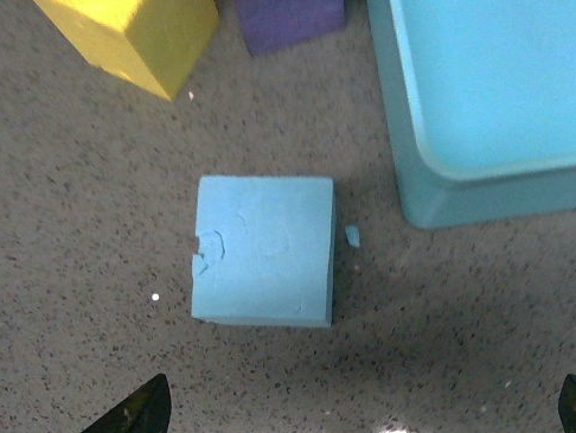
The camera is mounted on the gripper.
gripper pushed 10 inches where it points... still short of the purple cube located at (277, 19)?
no

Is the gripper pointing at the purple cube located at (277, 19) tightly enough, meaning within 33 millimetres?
no

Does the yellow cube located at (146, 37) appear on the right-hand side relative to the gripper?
no

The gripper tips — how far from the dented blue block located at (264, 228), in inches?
4.5 inches

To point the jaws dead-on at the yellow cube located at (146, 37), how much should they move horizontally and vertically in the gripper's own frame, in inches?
3.6 inches to the left, 2.3 inches up

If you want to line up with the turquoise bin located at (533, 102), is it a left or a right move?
right

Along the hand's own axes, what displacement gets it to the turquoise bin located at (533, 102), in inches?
4.4 inches to the right, 1.0 inches up, 7.9 inches forward

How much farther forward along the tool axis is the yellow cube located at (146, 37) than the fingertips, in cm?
18.1 centimetres

